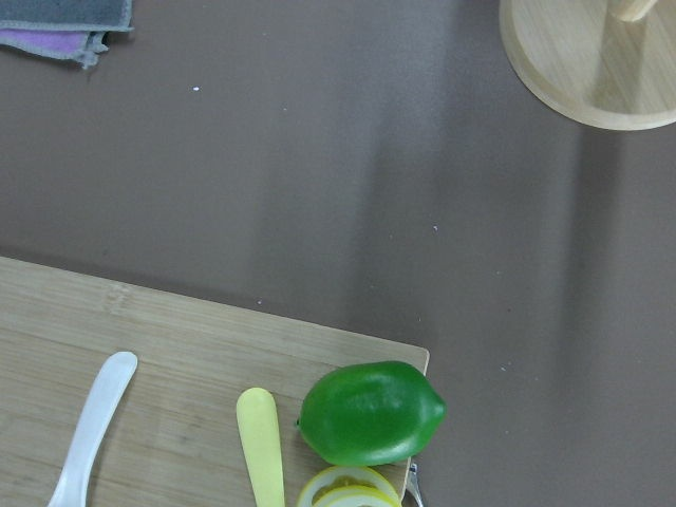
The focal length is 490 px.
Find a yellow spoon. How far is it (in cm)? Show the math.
Position in the image: (257, 411)
Edges: (243, 450), (280, 445)
Apparent size = sqrt((280 - 243)**2 + (450 - 445)**2) = 37 px
Real size ~ 2.0 cm
Distance = focal length * real size / apparent size = 490 * 2.0 / 37 = 26.5 cm
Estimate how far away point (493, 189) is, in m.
0.304
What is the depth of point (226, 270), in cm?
30.6
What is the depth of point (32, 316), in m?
0.294
